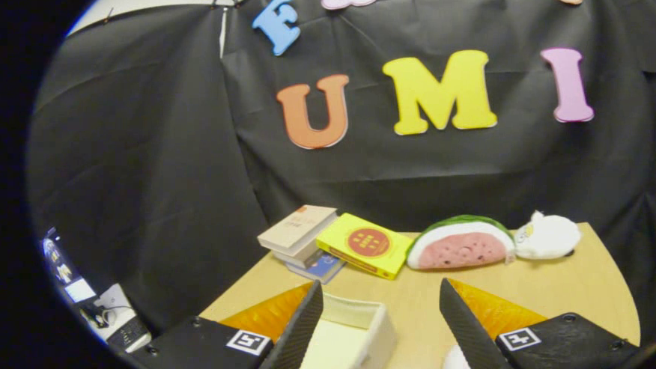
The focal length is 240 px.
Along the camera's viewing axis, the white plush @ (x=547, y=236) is 40.0 cm out.
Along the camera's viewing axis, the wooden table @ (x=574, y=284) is 28.3 cm out.
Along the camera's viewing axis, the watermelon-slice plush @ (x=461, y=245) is 51.7 cm out.
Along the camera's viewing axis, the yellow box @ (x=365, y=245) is 66.8 cm out.
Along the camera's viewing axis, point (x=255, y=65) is 103.3 cm out.
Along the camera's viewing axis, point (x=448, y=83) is 66.1 cm out.
